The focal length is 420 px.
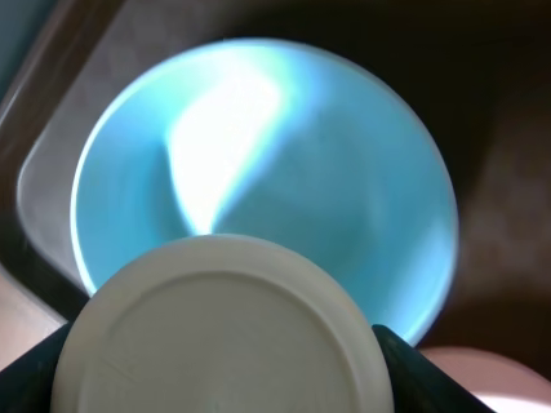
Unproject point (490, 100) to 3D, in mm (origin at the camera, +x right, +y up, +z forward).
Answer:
(75, 38, 159)

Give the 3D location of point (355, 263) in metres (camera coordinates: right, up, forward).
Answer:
(0.031, -0.023, 0.170)

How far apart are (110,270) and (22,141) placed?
77 millimetres

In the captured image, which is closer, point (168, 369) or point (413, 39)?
point (168, 369)

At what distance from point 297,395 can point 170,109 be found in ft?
0.359

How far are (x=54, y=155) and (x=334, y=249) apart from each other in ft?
0.419

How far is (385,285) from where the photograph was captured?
0.153 m

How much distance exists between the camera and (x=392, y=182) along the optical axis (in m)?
0.156

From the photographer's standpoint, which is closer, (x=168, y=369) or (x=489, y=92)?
(x=168, y=369)

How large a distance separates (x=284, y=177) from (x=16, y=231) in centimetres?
13.1

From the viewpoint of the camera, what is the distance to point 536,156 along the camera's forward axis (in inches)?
6.49

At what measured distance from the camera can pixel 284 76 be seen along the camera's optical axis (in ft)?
0.495

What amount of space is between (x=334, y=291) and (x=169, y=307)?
0.029 m

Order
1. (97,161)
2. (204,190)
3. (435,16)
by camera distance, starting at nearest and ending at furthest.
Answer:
(97,161) < (435,16) < (204,190)

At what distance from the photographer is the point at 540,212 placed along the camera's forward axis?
172 mm

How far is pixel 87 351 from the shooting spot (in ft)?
0.222

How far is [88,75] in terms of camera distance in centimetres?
16.2

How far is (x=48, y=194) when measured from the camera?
0.595 feet

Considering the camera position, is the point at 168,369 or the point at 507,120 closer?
the point at 168,369

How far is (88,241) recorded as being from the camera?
136 mm

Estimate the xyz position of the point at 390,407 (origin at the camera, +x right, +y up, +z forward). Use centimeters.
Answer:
(1.9, -3.4, 7.2)

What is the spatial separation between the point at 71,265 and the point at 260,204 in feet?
0.327

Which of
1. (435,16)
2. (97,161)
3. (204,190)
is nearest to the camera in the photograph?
(97,161)
